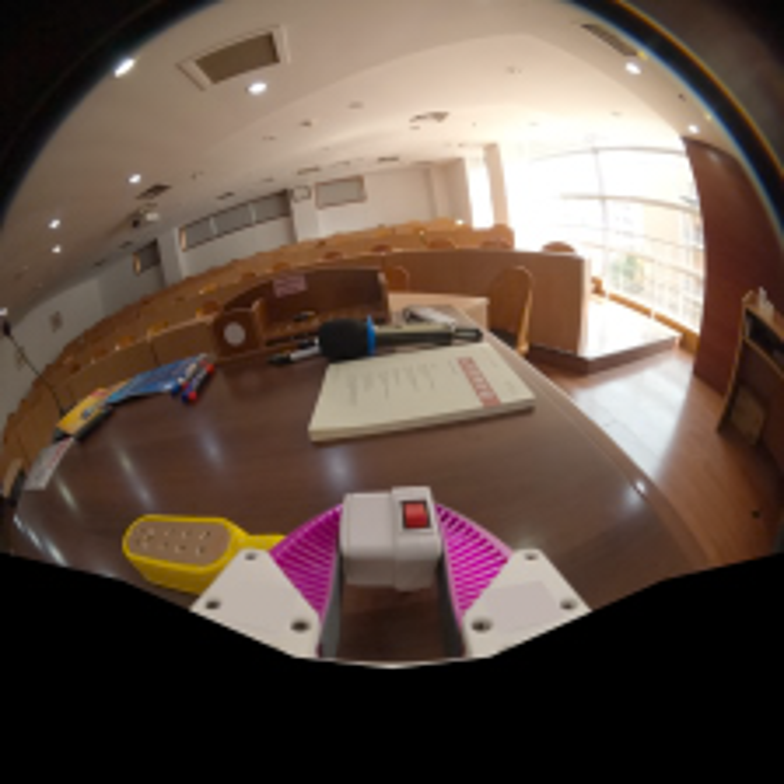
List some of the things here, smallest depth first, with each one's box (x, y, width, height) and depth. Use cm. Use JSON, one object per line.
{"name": "white paperback book", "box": [308, 343, 228, 98], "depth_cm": 38.0}
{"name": "black microphone", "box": [318, 318, 165, 42], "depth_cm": 48.4}
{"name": "wooden desk clock", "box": [214, 270, 174, 94], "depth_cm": 67.1}
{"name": "wooden chair", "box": [486, 266, 46, 88], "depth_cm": 184.8}
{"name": "wooden chair", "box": [385, 266, 25, 24], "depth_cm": 250.2}
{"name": "wooden chair", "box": [196, 301, 24, 17], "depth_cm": 315.8}

